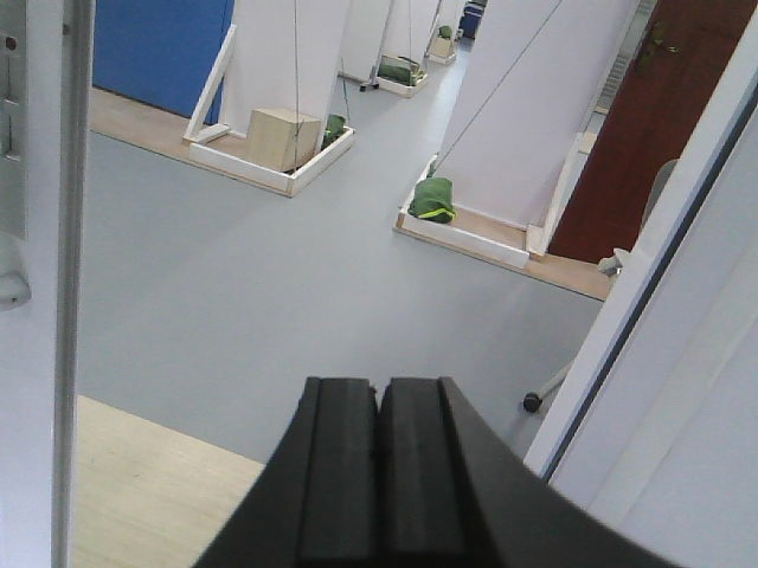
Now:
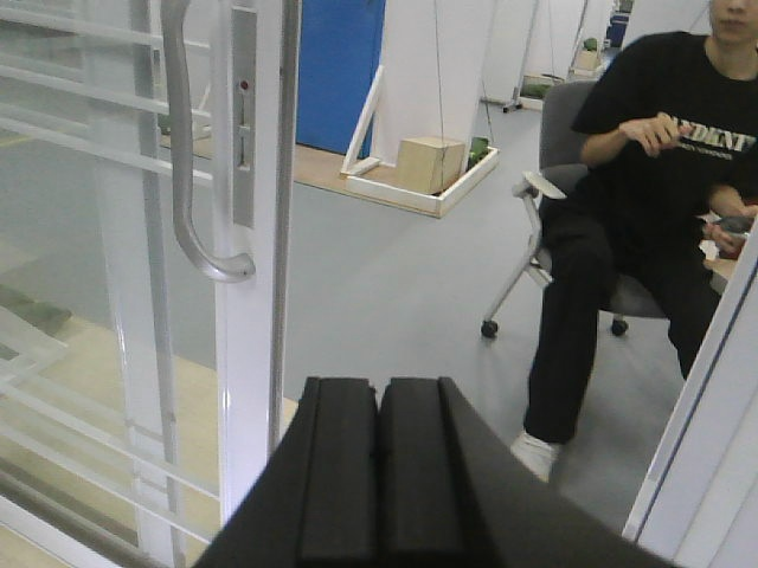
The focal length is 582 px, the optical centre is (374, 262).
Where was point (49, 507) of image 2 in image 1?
out of view
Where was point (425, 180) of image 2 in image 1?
[278, 156]
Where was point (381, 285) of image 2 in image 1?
[224, 269]
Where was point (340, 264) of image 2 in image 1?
[178, 243]
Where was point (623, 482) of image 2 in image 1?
hidden
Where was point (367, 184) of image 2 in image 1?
[213, 154]
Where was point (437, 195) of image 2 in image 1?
[289, 173]
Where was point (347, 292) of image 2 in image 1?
[184, 276]
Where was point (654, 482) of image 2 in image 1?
hidden
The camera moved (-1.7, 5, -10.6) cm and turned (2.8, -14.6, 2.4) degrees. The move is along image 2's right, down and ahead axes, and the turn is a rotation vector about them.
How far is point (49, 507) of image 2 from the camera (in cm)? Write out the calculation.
Same point in image 1: out of view, so can't triangulate
Estimated depth ≈ 109.9 cm
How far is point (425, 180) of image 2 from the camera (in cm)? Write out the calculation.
Same point in image 1: (278, 156)
Lens distortion: small
Without the rotation = (278, 156) rotated by (-2.8, 14.6, -2.4) degrees = (424, 187)
Parallax in y = 187 − 180 = 7 px, too small to triangulate
Estimated depth ≈ 293.2 cm
